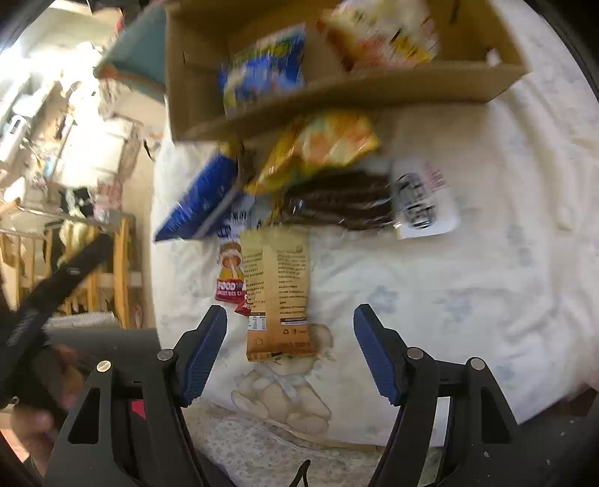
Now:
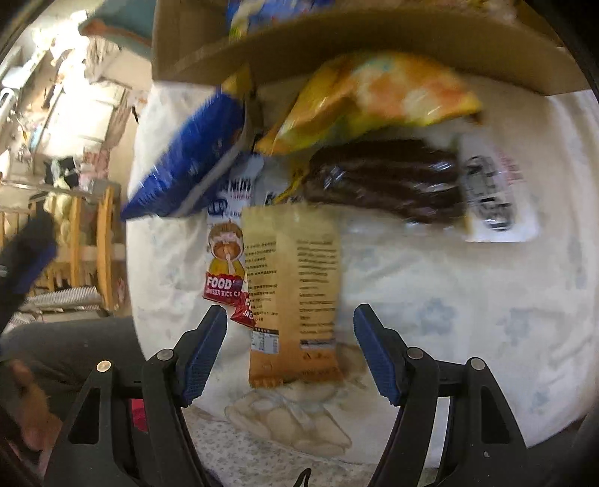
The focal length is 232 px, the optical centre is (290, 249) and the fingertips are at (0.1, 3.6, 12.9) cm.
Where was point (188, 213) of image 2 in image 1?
[204, 236]
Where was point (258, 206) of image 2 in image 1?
[252, 230]
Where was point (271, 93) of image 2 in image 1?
[259, 142]
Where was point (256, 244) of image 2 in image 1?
[250, 255]
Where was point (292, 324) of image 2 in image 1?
[275, 308]
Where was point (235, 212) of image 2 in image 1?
[236, 234]
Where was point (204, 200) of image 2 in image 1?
[214, 227]
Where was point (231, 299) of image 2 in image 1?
[236, 297]
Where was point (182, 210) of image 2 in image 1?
[199, 235]
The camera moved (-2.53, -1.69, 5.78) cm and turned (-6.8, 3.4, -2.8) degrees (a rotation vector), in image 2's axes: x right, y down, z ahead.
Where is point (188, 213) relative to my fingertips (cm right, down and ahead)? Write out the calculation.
Match in image 1: (204, 236)
Lens distortion: too large to triangulate
Depth ≈ 15.1 cm
Right of the camera ≈ -7.2 cm
Down from the camera ≈ -2.5 cm
Offset = (right, down, depth) - fingertips = (-7.2, -2.5, 15.1) - (0.1, 3.6, 12.9) = (-7.3, -6.1, 2.2) cm
Is that point where the fingertips would close? no
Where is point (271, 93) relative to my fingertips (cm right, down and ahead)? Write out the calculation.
Match in image 1: (259, 142)
Lens distortion: significant, but it mostly cancels in the depth
With the camera's turn undone = (259, 142) rotated by (6.8, -3.4, 2.8) degrees = (249, 103)
Parallax in x = 249 - 271 = -22 px
Pixels from centre = 249 - 290 = -41 px
Depth = (focal length · move right - pixels from centre · move ahead) / parallax = (232 · (-2.53) - (-41) · 5.78) / (-22) = (-586.96 - (-236.98)) / (-22) = -349.98 / (-22) = 15.9 cm
Right of the camera ≈ -1.6 cm
Down from the camera ≈ -12.8 cm
Offset = (right, down, depth) - fingertips = (-1.6, -12.8, 15.9) - (0.1, 3.6, 12.9) = (-1.7, -16.4, 3.0) cm
Is that point where the fingertips would close? no
